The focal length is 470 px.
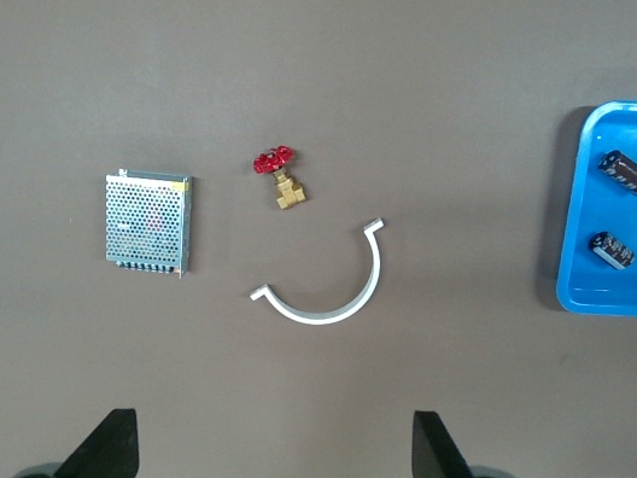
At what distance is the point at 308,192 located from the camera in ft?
2.021

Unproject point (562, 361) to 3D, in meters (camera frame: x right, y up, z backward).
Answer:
(0.343, -0.173, -0.657)

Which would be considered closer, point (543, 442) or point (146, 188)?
point (146, 188)

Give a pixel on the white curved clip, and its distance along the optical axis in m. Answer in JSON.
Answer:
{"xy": [327, 318], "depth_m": 0.625}

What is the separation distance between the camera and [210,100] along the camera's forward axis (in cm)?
59.5

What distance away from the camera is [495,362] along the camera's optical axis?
25.92 inches

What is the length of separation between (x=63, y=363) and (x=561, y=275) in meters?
0.700

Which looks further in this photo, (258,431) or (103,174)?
(258,431)

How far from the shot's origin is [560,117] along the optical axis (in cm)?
59.7

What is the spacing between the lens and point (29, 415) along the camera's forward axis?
679 mm

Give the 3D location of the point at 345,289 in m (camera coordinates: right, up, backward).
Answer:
(0.037, -0.069, -0.640)

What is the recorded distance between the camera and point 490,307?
64.3 centimetres

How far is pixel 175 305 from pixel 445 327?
14.88 inches

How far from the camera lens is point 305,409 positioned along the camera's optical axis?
673 millimetres

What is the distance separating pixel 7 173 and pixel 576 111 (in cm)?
74.0

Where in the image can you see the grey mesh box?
[148, 221]

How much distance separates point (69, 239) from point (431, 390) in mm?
550

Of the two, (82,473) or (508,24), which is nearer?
(82,473)

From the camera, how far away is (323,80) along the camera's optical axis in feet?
1.936
